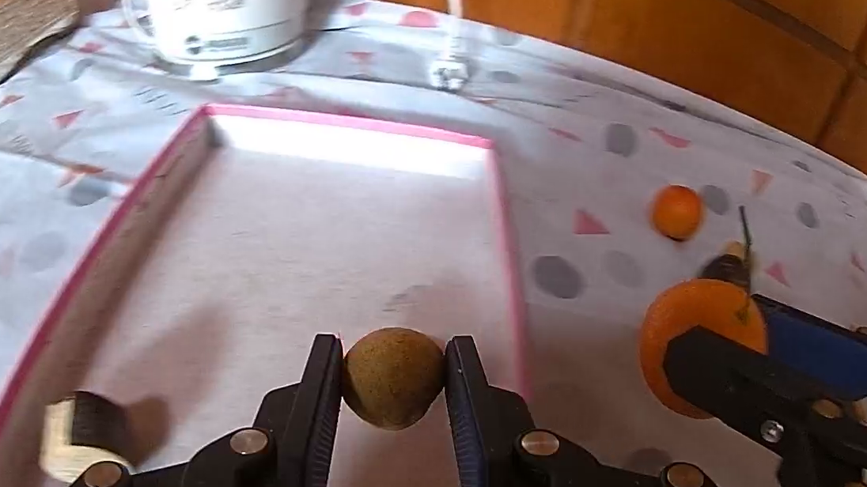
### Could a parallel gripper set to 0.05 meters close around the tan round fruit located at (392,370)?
yes

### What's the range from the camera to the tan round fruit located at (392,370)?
0.109 meters

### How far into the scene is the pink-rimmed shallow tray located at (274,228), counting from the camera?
0.257 meters

